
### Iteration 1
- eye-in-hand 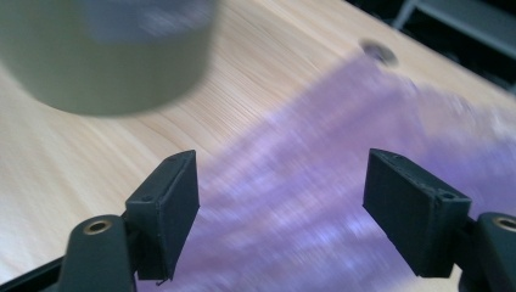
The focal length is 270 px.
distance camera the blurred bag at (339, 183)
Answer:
approximately 20.7 centimeters

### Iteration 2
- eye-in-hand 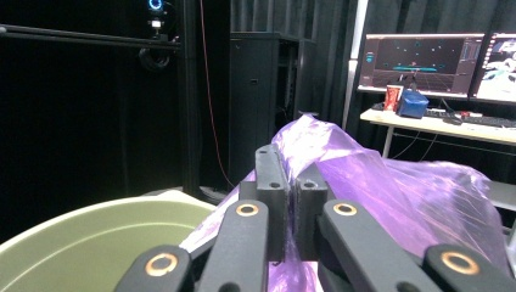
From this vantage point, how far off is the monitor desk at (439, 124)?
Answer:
approximately 131.1 centimeters
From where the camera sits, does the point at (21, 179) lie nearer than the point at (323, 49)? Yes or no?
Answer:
yes
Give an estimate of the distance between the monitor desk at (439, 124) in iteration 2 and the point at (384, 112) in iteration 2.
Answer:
approximately 26.1 centimeters
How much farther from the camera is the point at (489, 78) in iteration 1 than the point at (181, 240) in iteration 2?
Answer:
138.9 centimeters
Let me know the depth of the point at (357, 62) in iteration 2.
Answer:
approximately 179.4 centimeters
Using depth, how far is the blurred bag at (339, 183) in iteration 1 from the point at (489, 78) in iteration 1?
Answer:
approximately 210.4 centimeters
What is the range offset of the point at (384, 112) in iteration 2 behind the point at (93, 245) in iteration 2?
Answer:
approximately 119.3 centimeters
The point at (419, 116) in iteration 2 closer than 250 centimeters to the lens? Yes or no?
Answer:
yes
